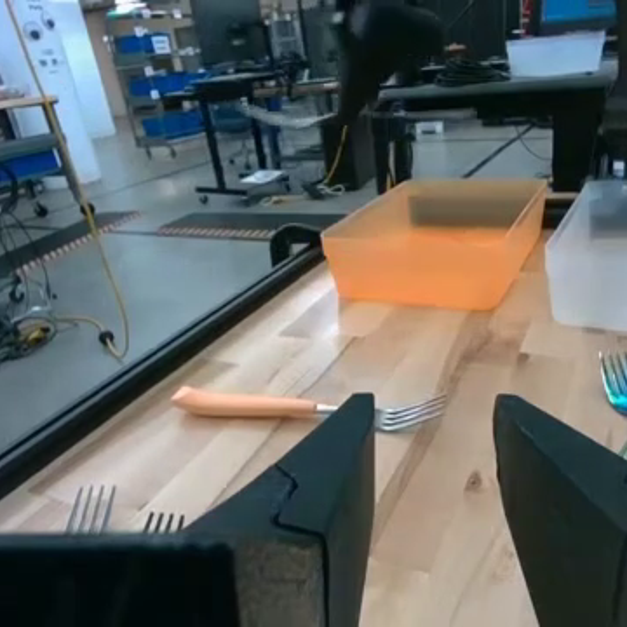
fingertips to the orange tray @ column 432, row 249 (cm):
41
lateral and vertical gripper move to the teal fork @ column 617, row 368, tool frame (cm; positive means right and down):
16, 12
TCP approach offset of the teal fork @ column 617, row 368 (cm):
28
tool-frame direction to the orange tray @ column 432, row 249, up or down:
down
